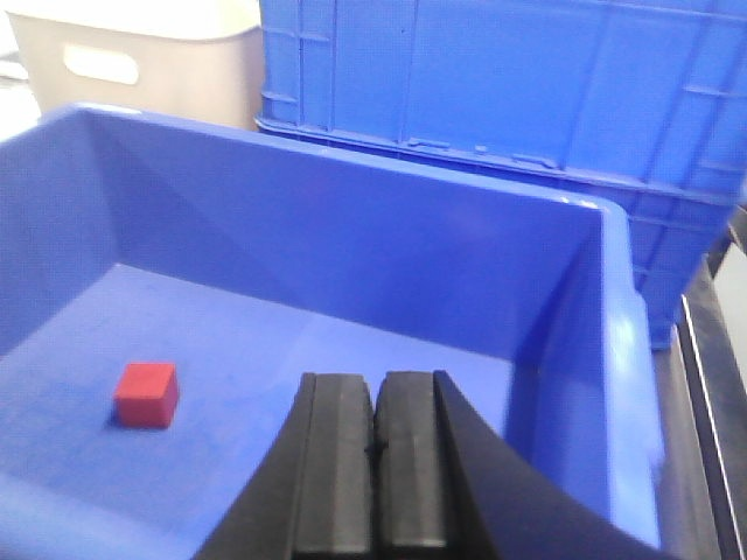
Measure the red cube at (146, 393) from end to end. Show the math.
Real size ≈ 4.8 cm
Endpoints: (146, 363), (146, 427)
Apparent size = 427 − 363 = 64 px
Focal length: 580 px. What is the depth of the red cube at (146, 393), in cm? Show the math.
Distance from the camera = focal length × real size ÷ apparent size = 580 × 4.8 ÷ 64 = 43.5 cm
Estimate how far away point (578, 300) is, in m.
0.413
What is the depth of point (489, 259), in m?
0.470
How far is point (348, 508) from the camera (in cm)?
7.9
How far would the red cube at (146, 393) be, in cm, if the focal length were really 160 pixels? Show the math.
Distance from the camera = focal length × real size ÷ apparent size = 160 × 4.8 ÷ 64 = 12.0 cm
